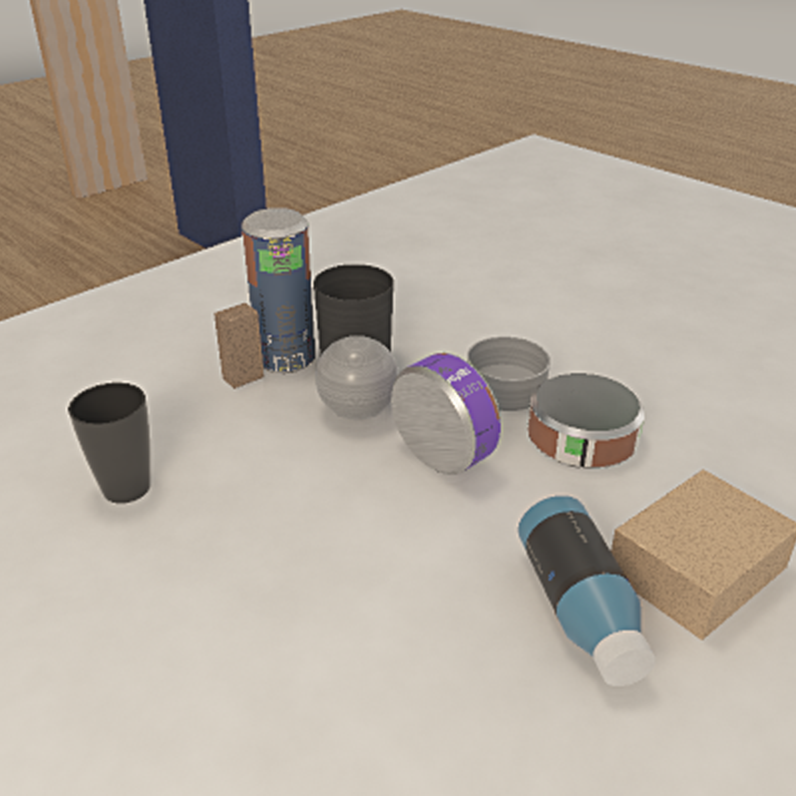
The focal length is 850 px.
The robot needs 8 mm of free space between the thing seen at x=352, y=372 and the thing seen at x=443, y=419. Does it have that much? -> Yes
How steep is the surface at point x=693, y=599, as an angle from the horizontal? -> 90 degrees
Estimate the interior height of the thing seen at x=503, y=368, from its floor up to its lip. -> 26 mm
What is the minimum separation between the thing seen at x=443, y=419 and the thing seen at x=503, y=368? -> 55 mm
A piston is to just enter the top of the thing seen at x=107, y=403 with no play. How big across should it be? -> 47 mm
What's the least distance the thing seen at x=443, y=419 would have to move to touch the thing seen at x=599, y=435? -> 42 mm
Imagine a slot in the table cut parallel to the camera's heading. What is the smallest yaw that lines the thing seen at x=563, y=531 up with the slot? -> 13 degrees
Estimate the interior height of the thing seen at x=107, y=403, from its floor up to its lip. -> 67 mm
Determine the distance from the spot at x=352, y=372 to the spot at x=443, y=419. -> 89 mm
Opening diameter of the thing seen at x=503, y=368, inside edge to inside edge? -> 66 mm
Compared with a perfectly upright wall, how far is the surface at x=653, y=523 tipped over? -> 90 degrees
